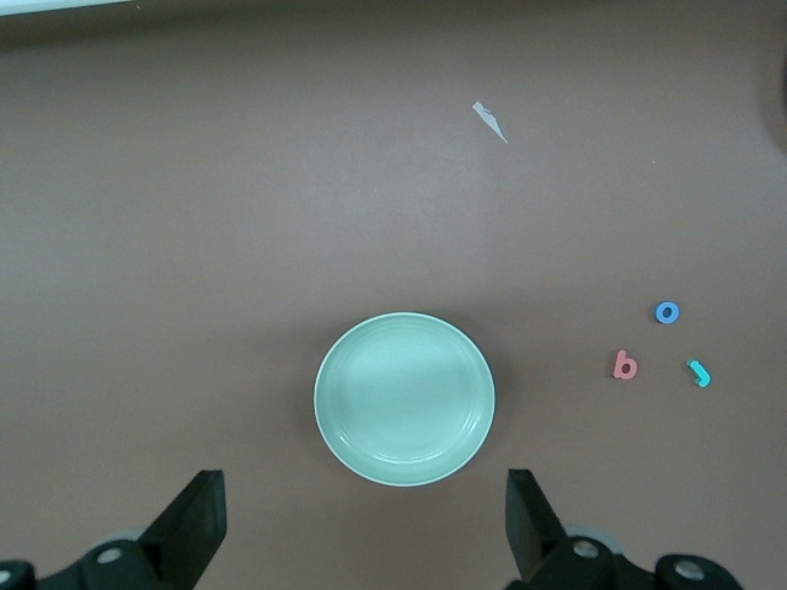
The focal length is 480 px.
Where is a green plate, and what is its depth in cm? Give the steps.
Location: (406, 387)
Edges: (315, 399), (493, 399)
Apparent size = 493 - 315 = 178 px
Actual size ≈ 19.6 cm
Depth = focal length × actual size / apparent size = 480 × 19.6 / 178 = 52.9 cm
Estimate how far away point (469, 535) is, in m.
0.566
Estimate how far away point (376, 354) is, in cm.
53.5
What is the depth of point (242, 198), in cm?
52.2
